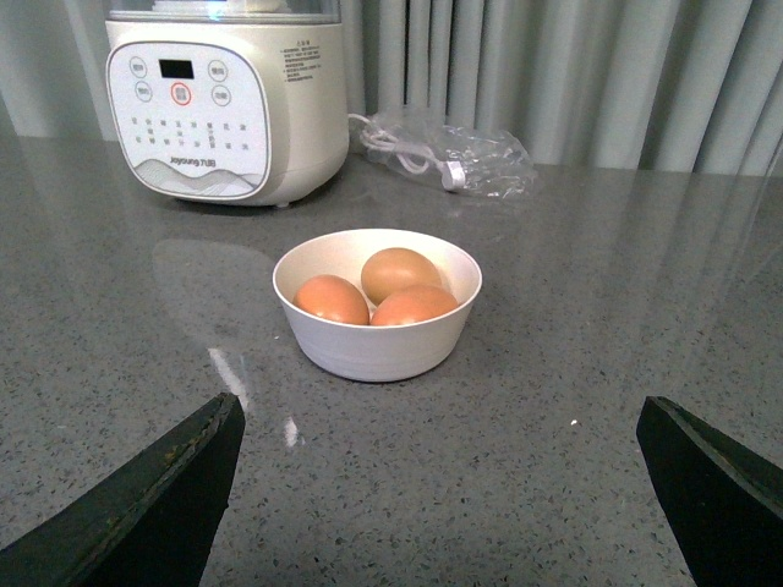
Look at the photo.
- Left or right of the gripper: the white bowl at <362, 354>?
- That's left.
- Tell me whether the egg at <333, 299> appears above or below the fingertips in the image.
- The egg at <333, 299> appears above the fingertips in the image.
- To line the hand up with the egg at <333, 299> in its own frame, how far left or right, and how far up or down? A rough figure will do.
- The sideways and vertical offset from the gripper's axis to the egg at <333, 299> is 4 cm to the left and 6 cm down.
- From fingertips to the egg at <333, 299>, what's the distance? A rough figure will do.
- It measures 17 cm.
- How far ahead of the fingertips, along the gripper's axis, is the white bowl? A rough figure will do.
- About 12 cm.
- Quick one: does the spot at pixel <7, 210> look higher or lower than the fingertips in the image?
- The spot at pixel <7, 210> is higher in the image.
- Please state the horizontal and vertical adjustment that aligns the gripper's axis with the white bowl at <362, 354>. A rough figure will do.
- Shift 2 cm to the left and 8 cm down.
